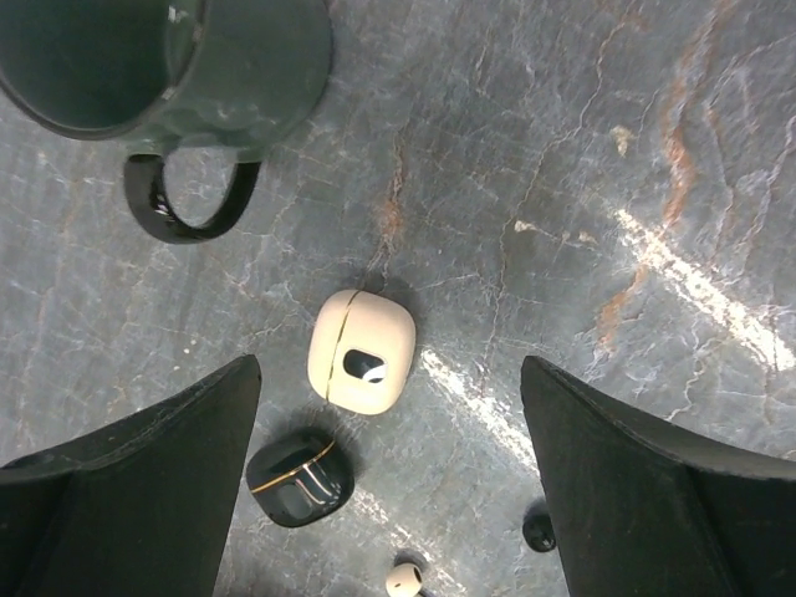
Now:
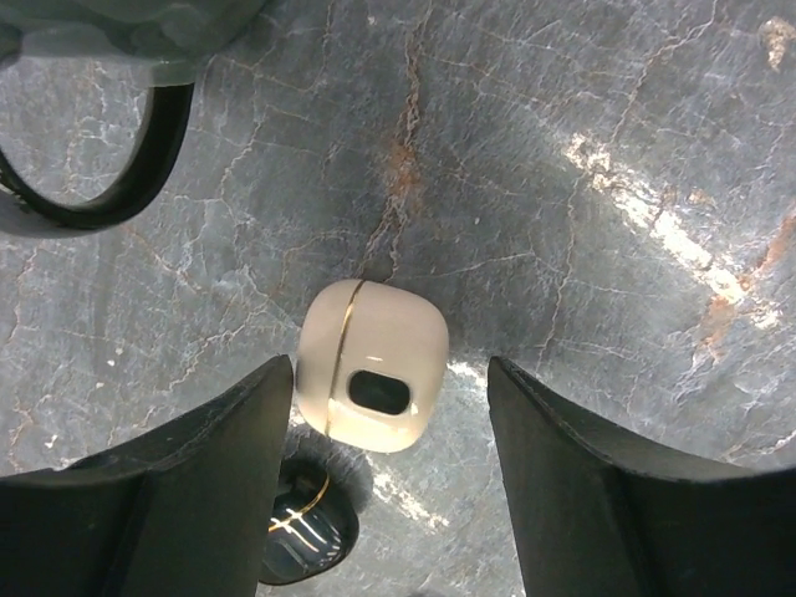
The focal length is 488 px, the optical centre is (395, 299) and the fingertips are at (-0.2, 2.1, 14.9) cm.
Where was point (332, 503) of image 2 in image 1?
[336, 462]
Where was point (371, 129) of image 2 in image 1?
[371, 191]
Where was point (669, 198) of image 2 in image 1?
[566, 237]
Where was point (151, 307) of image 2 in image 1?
[218, 310]
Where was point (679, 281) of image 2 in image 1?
[579, 295]
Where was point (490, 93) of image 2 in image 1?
[446, 169]
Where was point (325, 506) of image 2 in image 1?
[329, 462]
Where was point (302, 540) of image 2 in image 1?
[312, 487]
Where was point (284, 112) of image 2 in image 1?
[316, 179]
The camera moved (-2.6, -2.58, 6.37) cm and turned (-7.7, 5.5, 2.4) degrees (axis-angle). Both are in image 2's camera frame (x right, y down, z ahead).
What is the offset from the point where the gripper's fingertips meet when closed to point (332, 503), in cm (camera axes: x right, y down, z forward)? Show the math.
Match in image 1: (336, 462)
Lens distortion: small
Corrected for the turn = (336, 462) rotated by (7.7, -5.5, -2.4) degrees = (296, 397)
Shift in y = 397 - 503 = -106 px
Pixels from centre = 397 - 299 = 98 px
Depth = (focal length · move down - pixels from centre · move ahead) / shift = (488 · (-2.58) - 98 · 6.37) / (-106) = (-1259.04 - 624.26) / (-106) = -1883.3 / (-106) = 17.8 cm
Right of the camera = (x - centre x) · depth / focal length = (332 - 395) · 17.8 / 488 = -2.3 cm
Down from the camera = (y - centre y) · depth / focal length = (503 - 299) · 17.8 / 488 = 7.4 cm
From the fingertips = (right, down, depth) - fingertips = (-2.3, 7.4, 17.8) - (-0.2, 2.1, 14.9) = (-2.1, 5.3, 2.9) cm
Would closing now pinch that exact spot? no
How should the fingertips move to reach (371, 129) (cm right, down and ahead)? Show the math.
Match in image 1: (371, 191)
Lens distortion: small
Corrected for the turn = (371, 191) rotated by (7.7, -5.5, -2.4) degrees = (316, 120)
Shift in x = 316 - 371 = -55 px
Pixels from centre = 316 - 395 = -79 px
Depth = (focal length · move right - pixels from centre · move ahead) / shift = (488 · (-2.6) - (-79) · 6.37) / (-55) = (-1268.8 - (-503.23)) / (-55) = -765.57 / (-55) = 13.9 cm
Right of the camera = (x - centre x) · depth / focal length = (371 - 395) · 13.9 / 488 = -0.7 cm
Down from the camera = (y - centre y) · depth / focal length = (129 - 299) · 13.9 / 488 = -4.8 cm
From the fingertips = (right, down, depth) - fingertips = (-0.7, -4.8, 13.9) - (-0.2, 2.1, 14.9) = (-0.5, -6.9, -1.0) cm
Would closing now pinch that exact spot? no
